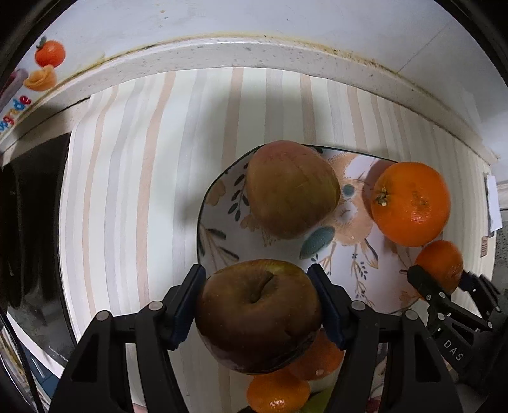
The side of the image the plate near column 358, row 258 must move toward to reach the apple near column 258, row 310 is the left.
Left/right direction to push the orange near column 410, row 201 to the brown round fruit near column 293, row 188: left.
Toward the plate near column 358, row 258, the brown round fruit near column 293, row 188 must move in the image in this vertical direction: down.
